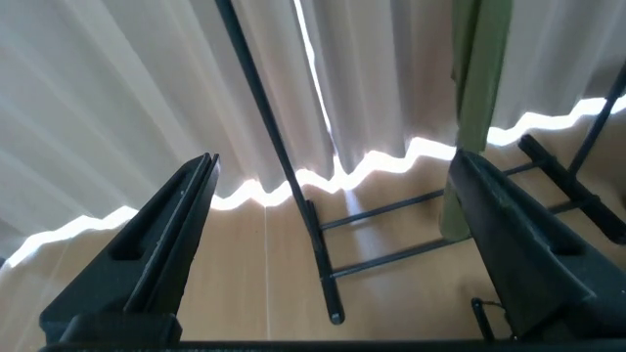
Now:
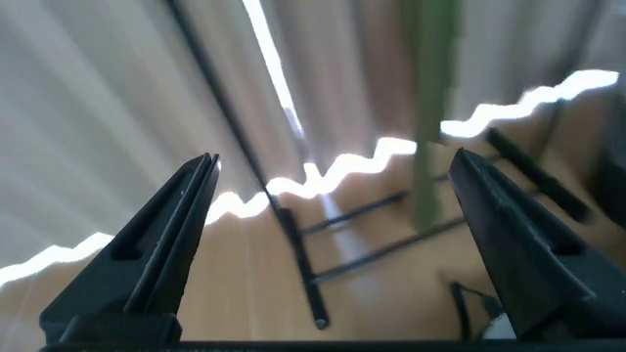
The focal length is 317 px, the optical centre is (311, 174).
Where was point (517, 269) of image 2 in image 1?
on the gripper
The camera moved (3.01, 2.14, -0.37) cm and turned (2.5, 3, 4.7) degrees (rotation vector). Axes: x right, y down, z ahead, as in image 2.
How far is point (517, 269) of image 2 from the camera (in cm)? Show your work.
Same point in image 1: it moves with the camera, so can't triangulate
Depth by eye ≈ 13.5 cm
